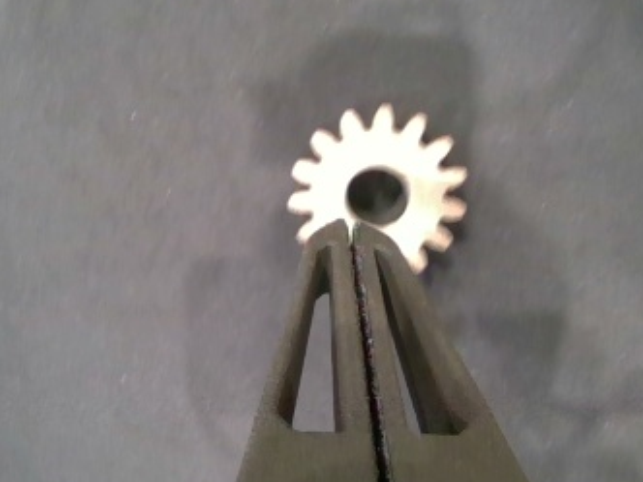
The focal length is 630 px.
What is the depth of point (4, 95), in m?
0.173
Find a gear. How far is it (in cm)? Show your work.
Position in the image: (378, 182)
Endpoints: (299, 161), (463, 204)
Apparent size = √((463 - 299)² + (204 - 161)²) = 170 px
True size ≈ 4.6 cm
Distance from the camera = focal length × true size / apparent size = 630 × 4.6 / 170 = 17.0 cm
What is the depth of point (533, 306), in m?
0.181
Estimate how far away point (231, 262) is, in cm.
18.3
